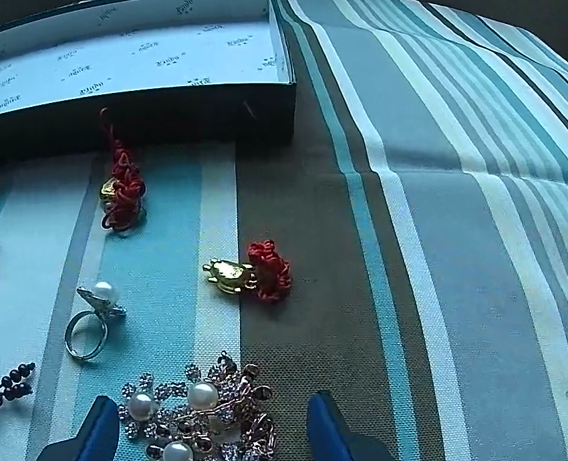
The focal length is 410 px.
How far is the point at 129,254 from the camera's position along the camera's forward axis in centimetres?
16.2

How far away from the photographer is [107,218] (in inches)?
6.72

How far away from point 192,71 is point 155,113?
0.308 ft

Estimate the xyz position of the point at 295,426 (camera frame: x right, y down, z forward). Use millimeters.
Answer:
(5, 61, 119)

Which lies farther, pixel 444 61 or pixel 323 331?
pixel 444 61

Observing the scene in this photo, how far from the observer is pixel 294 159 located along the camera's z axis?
0.20 m

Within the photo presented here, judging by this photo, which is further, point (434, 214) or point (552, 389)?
point (434, 214)

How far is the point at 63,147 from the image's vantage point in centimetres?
20.2

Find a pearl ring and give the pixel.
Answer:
[88,322]

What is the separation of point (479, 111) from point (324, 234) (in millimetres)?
175

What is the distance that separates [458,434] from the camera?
0.389 feet

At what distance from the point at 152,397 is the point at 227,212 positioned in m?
0.09

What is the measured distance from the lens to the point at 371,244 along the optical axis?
0.17 meters

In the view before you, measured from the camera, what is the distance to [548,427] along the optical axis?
12.0 centimetres

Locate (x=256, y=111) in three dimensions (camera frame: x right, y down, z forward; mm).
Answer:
(-12, -60, 198)

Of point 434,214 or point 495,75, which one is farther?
point 495,75

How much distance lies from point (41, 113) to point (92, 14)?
21.3cm

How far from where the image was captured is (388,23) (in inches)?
16.49
